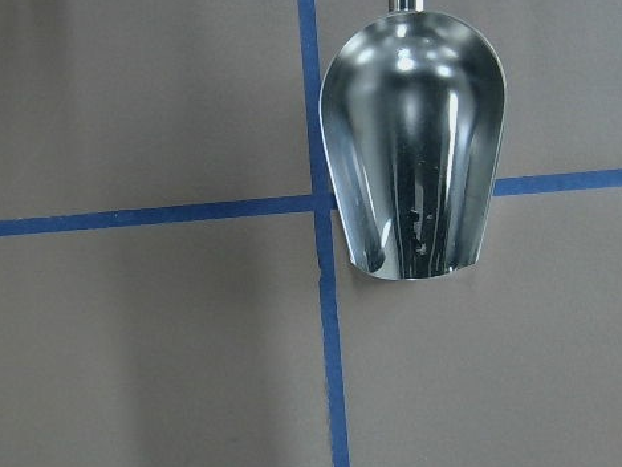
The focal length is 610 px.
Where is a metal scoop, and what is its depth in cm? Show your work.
Location: (410, 141)
Endpoints: (322, 84), (504, 84)
Size in the image = 504 - 322 = 182 px
Real size: about 9.3 cm
Distance from the camera = focal length * real size / size in the image = 610 * 9.3 / 182 = 31.2 cm
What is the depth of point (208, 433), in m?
0.37
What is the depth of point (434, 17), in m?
0.31
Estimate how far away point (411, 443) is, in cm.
35.6
